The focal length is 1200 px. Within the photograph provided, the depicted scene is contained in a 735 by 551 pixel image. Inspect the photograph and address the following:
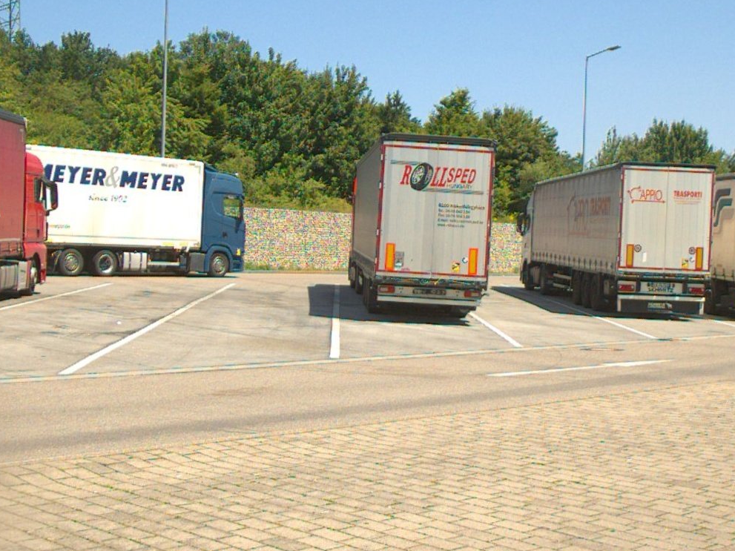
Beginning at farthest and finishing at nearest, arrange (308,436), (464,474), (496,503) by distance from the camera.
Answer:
(308,436)
(464,474)
(496,503)

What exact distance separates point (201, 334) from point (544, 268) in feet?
77.1

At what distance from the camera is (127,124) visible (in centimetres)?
5072

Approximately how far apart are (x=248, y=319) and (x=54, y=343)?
22.5 ft

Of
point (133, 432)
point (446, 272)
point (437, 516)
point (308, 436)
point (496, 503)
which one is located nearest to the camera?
point (437, 516)

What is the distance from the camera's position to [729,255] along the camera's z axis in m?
34.2

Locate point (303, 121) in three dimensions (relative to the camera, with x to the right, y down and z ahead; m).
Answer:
(-3.09, -7.15, 58.04)

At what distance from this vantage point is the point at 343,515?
22.0 feet

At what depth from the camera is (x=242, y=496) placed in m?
6.99

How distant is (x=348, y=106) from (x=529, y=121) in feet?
49.1

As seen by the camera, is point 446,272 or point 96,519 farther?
point 446,272

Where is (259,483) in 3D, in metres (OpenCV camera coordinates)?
(-0.67, 1.23, 7.46)

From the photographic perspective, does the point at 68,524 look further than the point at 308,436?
No

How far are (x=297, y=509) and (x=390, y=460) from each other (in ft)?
5.55

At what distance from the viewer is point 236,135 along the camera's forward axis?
184 feet

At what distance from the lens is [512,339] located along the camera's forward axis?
23809 mm

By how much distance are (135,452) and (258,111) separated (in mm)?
49986

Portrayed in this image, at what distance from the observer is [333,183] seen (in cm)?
5899

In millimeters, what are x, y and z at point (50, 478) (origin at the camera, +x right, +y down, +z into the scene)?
(-1950, 1193, 7380)

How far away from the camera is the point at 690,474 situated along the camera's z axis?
26.9 feet

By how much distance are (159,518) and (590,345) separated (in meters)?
17.7

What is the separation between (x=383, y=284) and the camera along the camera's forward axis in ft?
93.8
